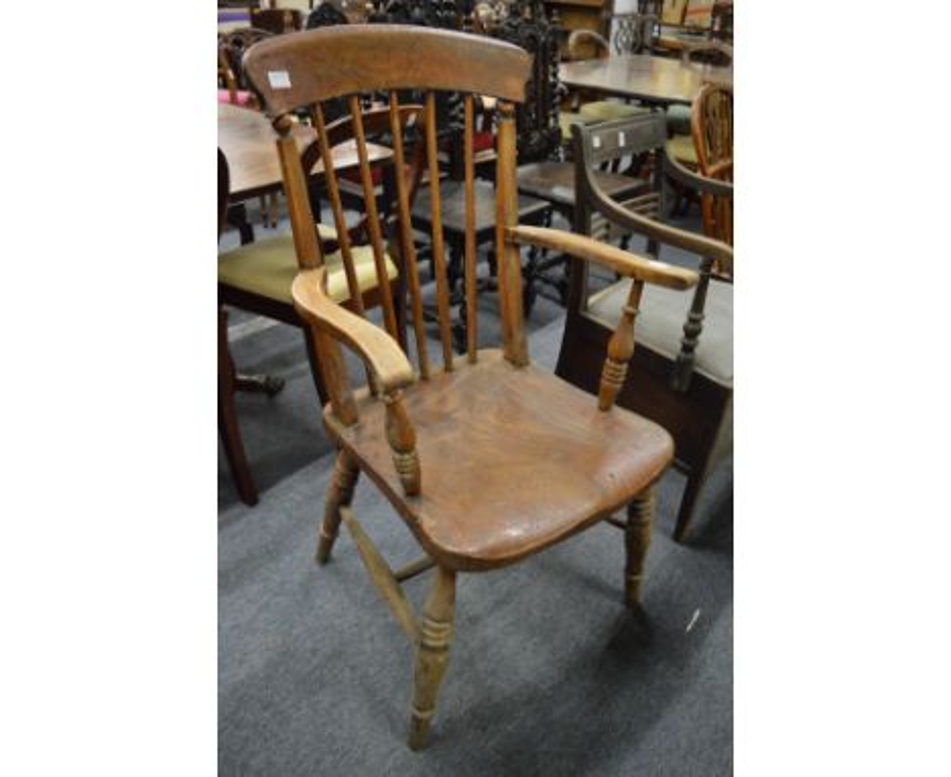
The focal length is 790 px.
**Question:** the spot at 476,590 or the spot at 303,434 nearer to camera
A: the spot at 303,434
B: the spot at 476,590
**Answer:** B

**Question:** i need the depth for the cream seat cushion at 283,269
A: 60 centimetres
B: 185 centimetres
C: 326 centimetres
D: 105 centimetres
**Answer:** B

**Question:** What's the depth to the spot at 344,82?
A: 176 centimetres
B: 125 centimetres
**Answer:** B

